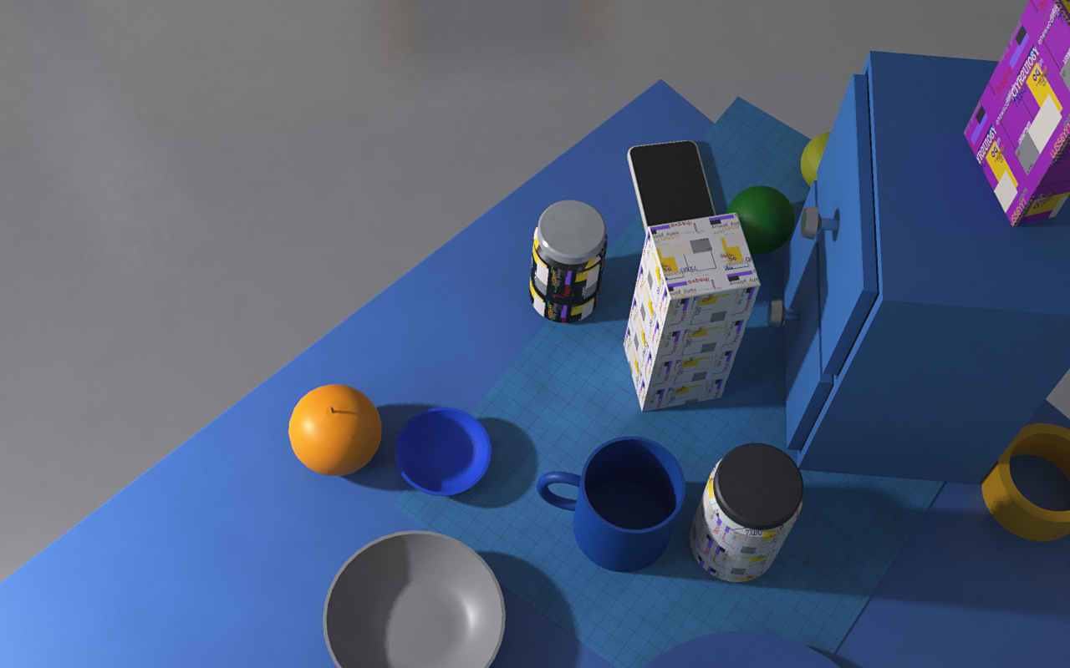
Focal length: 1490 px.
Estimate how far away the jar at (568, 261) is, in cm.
136.2
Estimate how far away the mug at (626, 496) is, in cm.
132.4
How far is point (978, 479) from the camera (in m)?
1.363
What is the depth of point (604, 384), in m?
1.404
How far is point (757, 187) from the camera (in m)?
1.448
